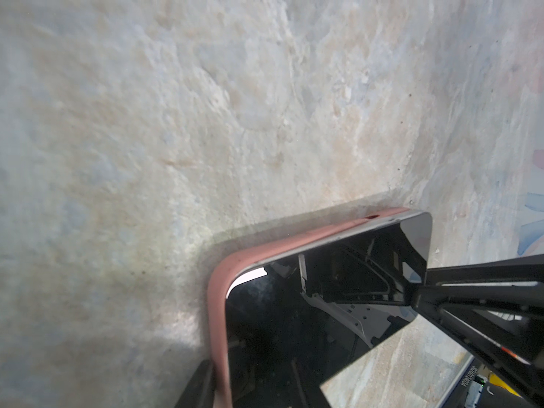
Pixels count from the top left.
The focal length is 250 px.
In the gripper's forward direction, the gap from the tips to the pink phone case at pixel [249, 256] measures 0.016 m.
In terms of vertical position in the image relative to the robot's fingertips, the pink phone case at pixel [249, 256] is further up.
